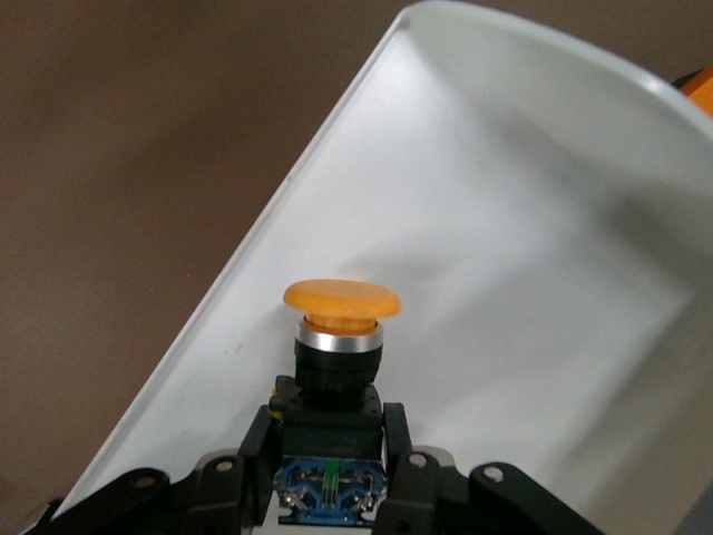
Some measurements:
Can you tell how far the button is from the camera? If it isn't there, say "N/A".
I'd estimate 13.5 centimeters.
